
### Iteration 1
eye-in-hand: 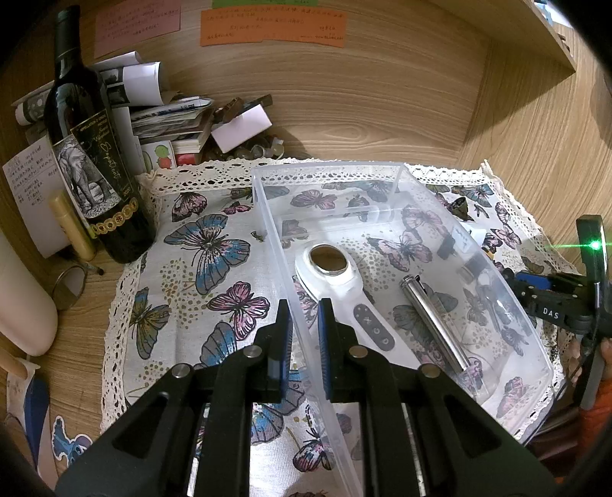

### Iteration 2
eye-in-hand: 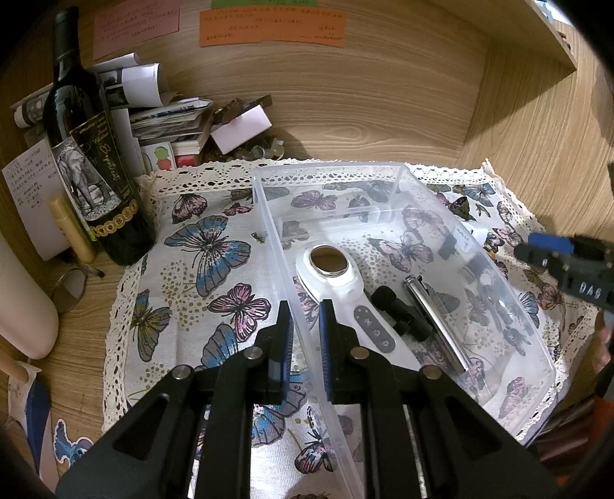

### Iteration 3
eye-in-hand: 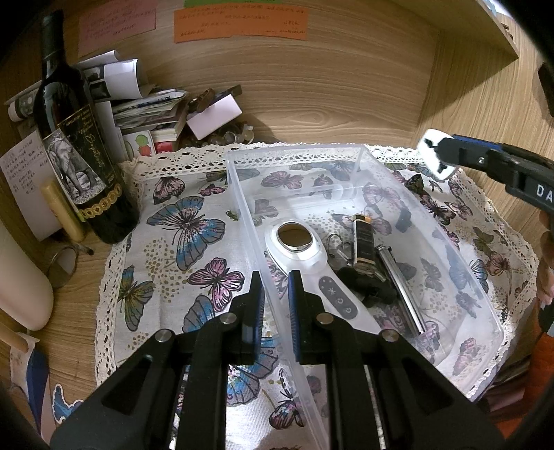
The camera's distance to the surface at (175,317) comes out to 0.154 m.
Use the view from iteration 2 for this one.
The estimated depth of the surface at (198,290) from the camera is 0.191 m.
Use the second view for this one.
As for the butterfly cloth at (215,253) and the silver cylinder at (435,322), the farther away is the butterfly cloth.
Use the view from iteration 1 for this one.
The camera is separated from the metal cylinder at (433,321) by 0.172 m.
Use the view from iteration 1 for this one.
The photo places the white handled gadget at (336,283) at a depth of 0.166 m.
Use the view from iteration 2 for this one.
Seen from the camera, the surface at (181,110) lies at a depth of 0.194 m.
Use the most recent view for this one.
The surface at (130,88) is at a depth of 0.159 m.
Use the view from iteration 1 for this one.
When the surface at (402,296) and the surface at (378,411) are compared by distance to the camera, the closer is the surface at (378,411).
